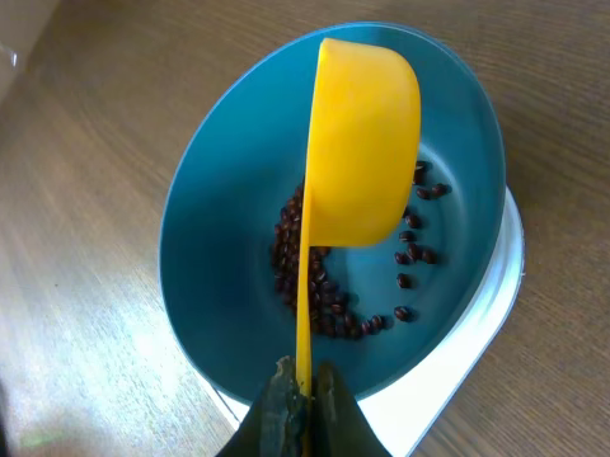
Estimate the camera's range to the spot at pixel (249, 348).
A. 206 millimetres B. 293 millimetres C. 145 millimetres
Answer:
A. 206 millimetres
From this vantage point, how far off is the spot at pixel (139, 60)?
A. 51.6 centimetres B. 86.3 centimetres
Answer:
A. 51.6 centimetres
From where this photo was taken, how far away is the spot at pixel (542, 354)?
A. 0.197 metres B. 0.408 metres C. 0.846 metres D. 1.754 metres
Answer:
A. 0.197 metres
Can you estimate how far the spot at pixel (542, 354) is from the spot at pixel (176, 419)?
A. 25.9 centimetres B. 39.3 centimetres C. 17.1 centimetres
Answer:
A. 25.9 centimetres
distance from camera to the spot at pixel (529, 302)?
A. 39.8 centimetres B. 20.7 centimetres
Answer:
B. 20.7 centimetres
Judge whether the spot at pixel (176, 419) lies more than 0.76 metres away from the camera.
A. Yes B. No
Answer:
B. No
